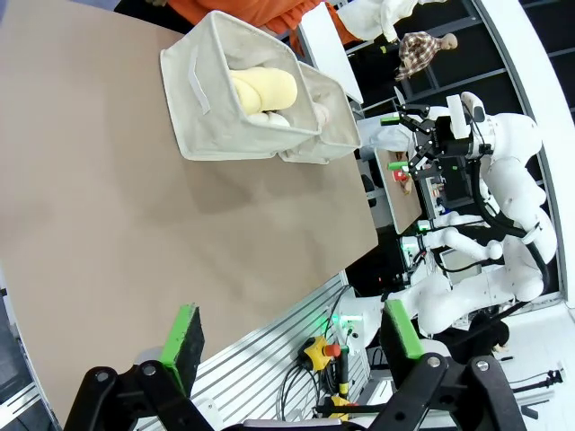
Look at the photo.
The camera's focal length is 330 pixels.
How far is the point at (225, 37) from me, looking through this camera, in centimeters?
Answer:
Looks like 52.6 centimeters.
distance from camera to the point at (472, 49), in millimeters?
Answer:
About 3546 millimeters from the camera.
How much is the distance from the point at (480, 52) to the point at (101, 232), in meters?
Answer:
Somewhere around 4.848 meters.
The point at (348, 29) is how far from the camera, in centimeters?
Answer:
It's 208.1 centimeters away.
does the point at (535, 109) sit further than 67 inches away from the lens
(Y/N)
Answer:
Y.
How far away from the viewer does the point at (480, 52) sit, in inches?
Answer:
About 137.3 inches from the camera.
